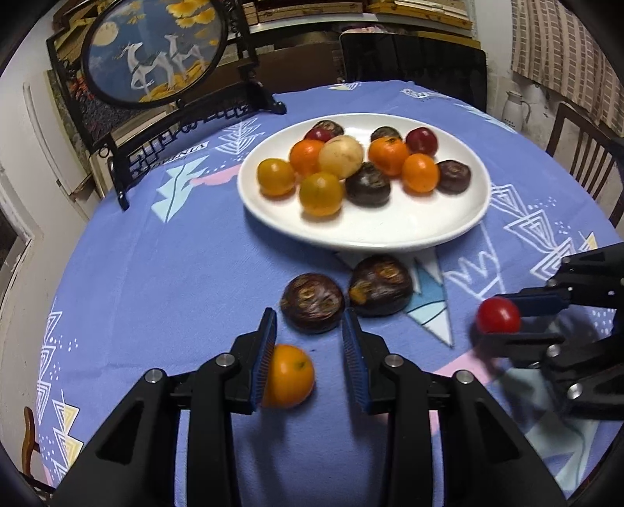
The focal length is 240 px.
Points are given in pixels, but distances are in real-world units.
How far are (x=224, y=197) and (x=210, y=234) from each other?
0.059 metres

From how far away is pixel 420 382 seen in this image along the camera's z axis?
63mm

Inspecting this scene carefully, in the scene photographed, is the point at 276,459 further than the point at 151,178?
No

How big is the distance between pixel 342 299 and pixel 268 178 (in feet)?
0.425

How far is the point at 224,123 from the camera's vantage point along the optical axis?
454mm

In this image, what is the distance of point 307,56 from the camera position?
870mm

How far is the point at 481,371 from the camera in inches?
4.26

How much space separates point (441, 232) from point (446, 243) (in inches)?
0.49

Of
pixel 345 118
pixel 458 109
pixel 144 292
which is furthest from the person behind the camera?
pixel 458 109

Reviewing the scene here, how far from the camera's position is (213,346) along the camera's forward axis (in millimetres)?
150

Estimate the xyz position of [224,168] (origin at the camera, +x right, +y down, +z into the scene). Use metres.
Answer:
(-0.121, -0.127, 0.313)

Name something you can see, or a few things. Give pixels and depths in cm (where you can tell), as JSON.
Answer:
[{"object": "orange", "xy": [291, 376], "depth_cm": 10.2}, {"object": "round table", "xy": [156, 273], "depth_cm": 20.5}, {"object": "white plate", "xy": [390, 230], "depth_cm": 18.4}, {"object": "wooden chair", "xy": [577, 152]}]

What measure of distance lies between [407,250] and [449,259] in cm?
5.6

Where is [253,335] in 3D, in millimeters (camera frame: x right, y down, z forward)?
(-23, 34, 96)

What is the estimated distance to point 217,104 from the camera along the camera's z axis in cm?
40.8

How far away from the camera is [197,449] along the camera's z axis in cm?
4.0

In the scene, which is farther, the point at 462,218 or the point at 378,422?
the point at 462,218

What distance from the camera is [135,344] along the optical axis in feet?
0.509
